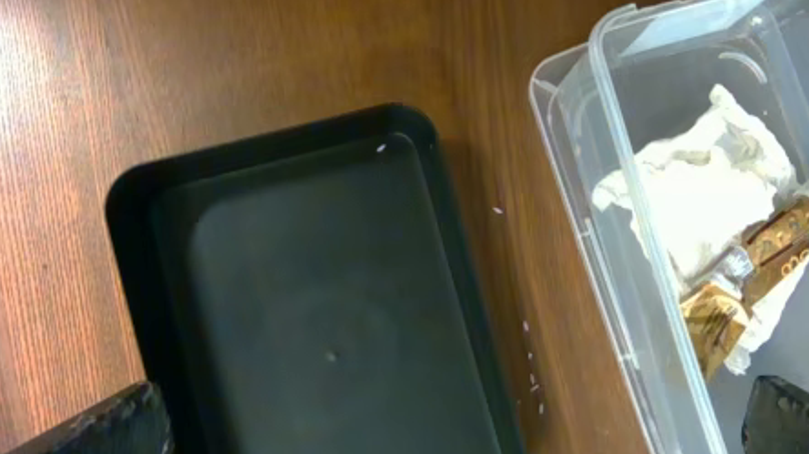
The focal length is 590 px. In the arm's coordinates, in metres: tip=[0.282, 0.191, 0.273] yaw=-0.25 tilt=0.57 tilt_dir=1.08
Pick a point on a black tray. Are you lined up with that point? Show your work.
Black tray: at (312, 329)
Spot straight below the gripper: (393, 298)
Offset right in the image ≈ -0.049 m
Offset up in the image ≈ -0.019 m
Image right, in the arm's axes = (cos(yaw), sin(yaw)) = (cos(-0.25), sin(-0.25)) = (0.969, -0.247)
Image up, in the arm's axes = (-sin(yaw), cos(yaw)) = (0.247, 0.969)
Move = offset right × image right + offset up × image up = -0.049 × (0.969, -0.247) + (-0.019) × (0.247, 0.969) = (-0.052, -0.006) m
Goal = tip + move = (0.282, 0.191) + (-0.052, -0.006) = (0.230, 0.185) m
Length of the move = √((-0.052)² + (-0.006)²) = 0.052 m
Lined up (within 0.02 m)? 0.052 ≥ 0.02, so no
